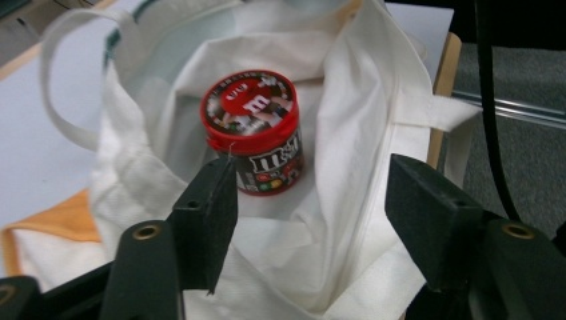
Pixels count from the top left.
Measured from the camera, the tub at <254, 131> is 0.173 meters away.
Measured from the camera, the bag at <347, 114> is 0.198 meters away.
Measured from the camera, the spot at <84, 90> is 0.339 meters away.
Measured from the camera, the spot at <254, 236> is 0.175 meters away.
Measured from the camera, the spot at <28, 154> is 0.288 meters away.
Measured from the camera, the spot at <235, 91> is 0.192 meters away.
